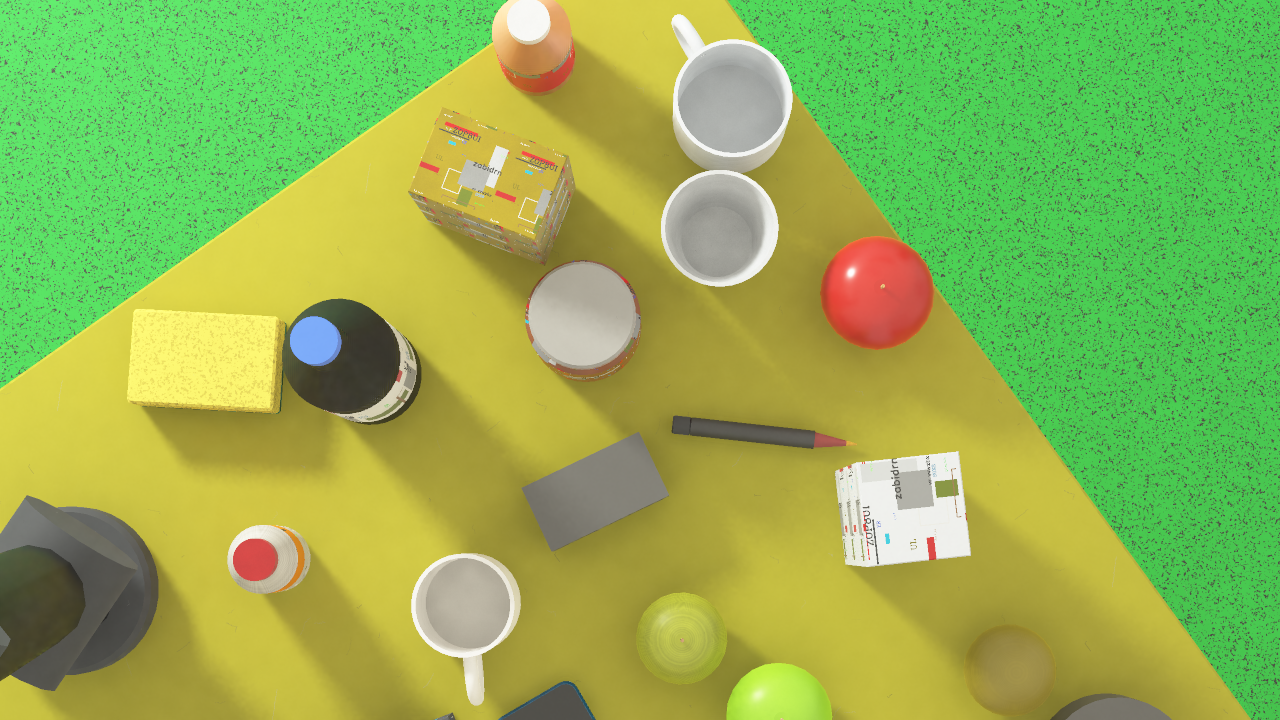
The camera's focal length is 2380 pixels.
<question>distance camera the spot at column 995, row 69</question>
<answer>260 cm</answer>
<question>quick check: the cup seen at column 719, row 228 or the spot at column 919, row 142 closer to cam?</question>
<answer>The cup seen at column 719, row 228</answer>
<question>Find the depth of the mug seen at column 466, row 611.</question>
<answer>177 cm</answer>
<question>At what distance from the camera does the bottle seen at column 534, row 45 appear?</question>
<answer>169 cm</answer>
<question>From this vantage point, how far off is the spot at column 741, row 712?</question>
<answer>171 cm</answer>
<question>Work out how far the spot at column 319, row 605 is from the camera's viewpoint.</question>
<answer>178 cm</answer>
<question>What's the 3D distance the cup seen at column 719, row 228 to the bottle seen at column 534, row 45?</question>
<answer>21 cm</answer>
